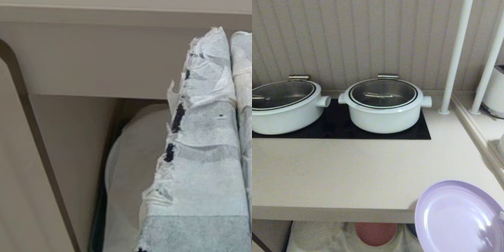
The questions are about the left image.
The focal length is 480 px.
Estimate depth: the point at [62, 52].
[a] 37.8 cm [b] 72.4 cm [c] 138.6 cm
a
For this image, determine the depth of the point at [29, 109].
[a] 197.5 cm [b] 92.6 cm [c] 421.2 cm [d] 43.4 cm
d
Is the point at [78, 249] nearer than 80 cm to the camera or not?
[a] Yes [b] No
a
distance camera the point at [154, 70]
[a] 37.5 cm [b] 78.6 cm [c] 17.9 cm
a
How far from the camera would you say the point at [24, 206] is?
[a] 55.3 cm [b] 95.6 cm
a
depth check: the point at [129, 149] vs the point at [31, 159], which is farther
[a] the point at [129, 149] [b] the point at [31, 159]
a
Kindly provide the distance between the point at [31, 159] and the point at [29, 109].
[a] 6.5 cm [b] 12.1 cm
a
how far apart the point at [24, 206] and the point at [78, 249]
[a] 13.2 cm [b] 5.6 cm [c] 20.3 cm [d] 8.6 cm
a
